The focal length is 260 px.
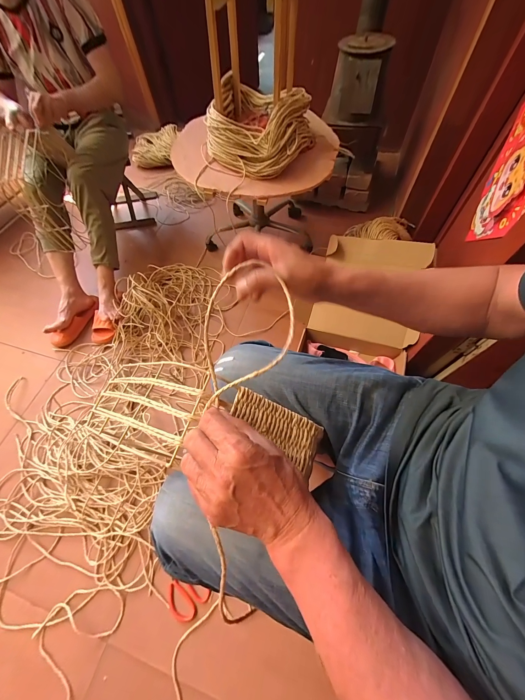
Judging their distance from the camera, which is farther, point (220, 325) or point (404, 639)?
point (220, 325)

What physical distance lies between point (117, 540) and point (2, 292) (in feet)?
3.750

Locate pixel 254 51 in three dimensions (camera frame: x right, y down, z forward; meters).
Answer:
(-0.045, -1.753, 1.553)

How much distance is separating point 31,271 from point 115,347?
641 millimetres

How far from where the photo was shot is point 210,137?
775 mm

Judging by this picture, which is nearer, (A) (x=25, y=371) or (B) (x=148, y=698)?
(B) (x=148, y=698)

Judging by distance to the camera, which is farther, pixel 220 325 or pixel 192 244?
pixel 192 244

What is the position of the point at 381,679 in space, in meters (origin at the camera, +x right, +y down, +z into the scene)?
(0.088, 0.243, 0.194)

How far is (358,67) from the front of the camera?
764 millimetres

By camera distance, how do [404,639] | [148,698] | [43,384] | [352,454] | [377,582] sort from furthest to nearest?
[43,384]
[148,698]
[352,454]
[377,582]
[404,639]

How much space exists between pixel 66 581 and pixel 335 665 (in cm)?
79.5

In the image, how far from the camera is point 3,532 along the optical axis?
0.719 metres

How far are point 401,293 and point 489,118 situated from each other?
830 mm

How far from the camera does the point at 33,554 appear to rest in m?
0.696

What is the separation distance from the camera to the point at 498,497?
0.239 m

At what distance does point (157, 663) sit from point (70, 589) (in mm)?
272

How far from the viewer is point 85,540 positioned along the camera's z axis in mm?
706

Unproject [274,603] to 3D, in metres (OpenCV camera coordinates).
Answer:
(0.014, 0.299, 0.312)

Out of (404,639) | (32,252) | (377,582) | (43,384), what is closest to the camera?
(404,639)

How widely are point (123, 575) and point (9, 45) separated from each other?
1.550m

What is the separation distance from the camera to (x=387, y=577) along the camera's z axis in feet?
0.980

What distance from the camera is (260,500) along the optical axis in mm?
233

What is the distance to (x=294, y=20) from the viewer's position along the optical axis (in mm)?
497
